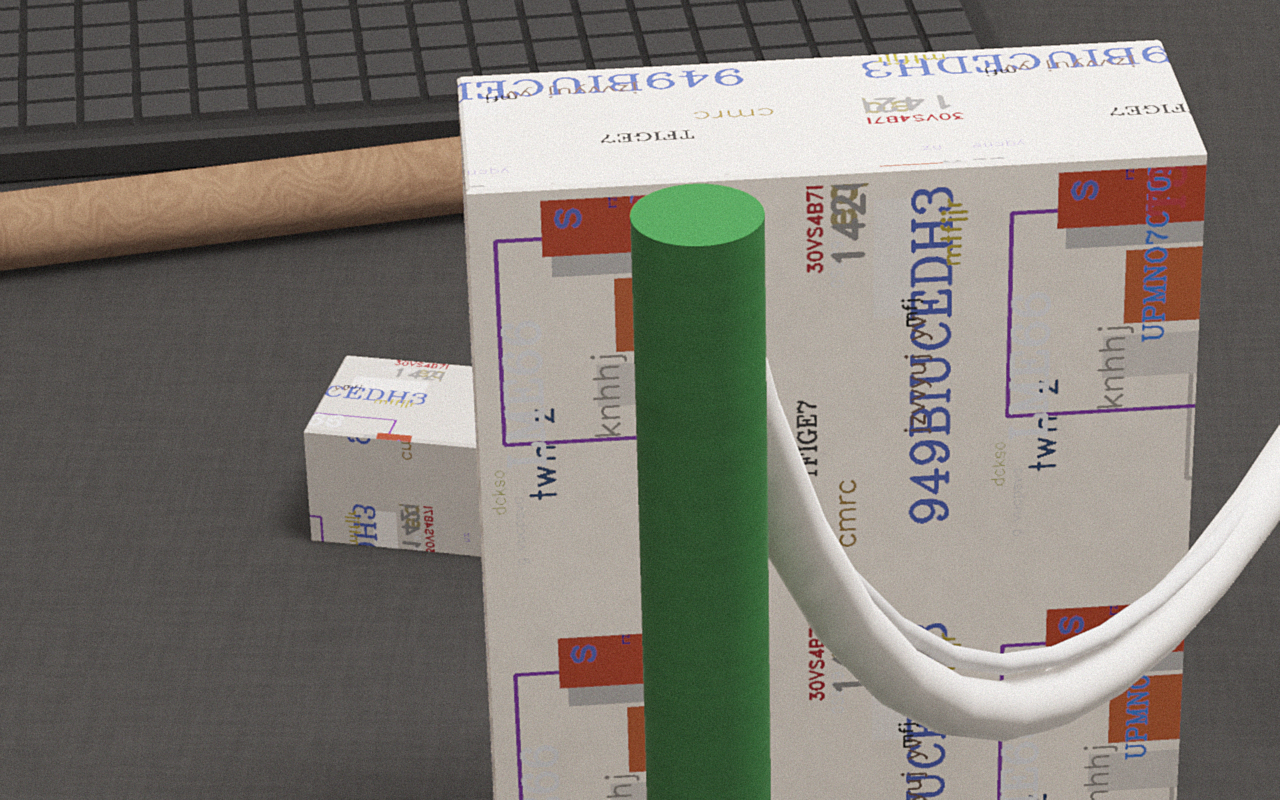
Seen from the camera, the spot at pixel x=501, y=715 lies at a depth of 99 centimeters.
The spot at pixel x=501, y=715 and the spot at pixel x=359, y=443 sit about 22 centimeters from each other.
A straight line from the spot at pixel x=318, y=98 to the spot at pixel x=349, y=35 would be 5 centimeters long.
